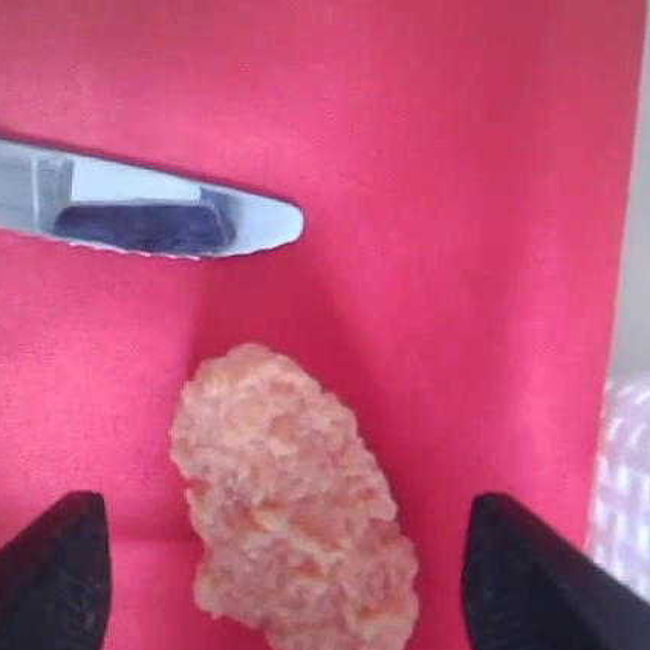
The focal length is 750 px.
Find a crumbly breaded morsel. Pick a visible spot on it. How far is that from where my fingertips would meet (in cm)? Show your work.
Where the fingertips would meet: pixel (293, 548), depth ~ 12.0 cm
Crumbly breaded morsel: pixel (289, 511), depth ~ 13.5 cm
Forward = object depth - fingertip depth = 13.5 - 12.0 = 1.5 cm
Right of the fingertips ~ -0.1 cm
Down from the fingertips ~ -0.2 cm
Distance = sqrt(forward**2 + right**2 + down**2) = sqrt(1.5**2 + (-0.1)**2 + (-0.2)**2) = 1.5 cm
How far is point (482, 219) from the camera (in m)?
0.153
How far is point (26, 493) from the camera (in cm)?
15.1
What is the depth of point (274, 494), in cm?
13.5
